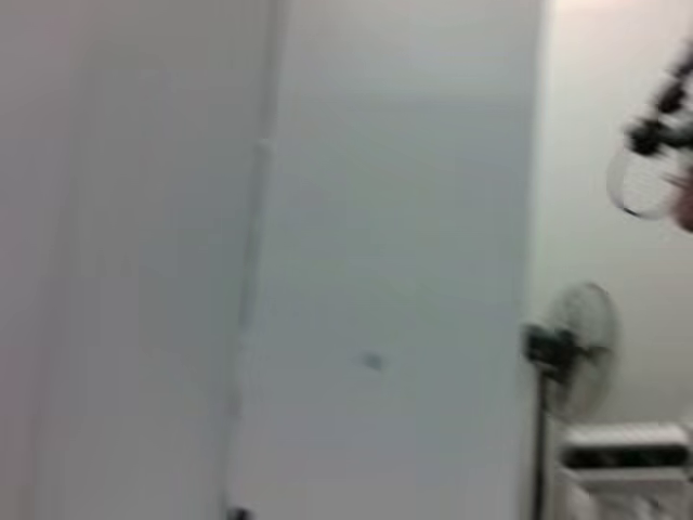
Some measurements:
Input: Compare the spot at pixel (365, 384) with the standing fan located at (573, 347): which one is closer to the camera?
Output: Should be the spot at pixel (365, 384).
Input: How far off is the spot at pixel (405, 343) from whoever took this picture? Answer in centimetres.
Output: Roughly 89.2 cm from the viewpoint.
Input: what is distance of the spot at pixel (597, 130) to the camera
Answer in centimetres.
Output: I'd say 220.4 cm.
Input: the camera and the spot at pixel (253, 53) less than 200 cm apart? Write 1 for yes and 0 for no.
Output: 1
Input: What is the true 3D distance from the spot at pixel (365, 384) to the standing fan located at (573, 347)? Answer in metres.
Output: 1.481 m
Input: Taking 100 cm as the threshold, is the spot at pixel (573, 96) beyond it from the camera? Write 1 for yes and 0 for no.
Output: 1
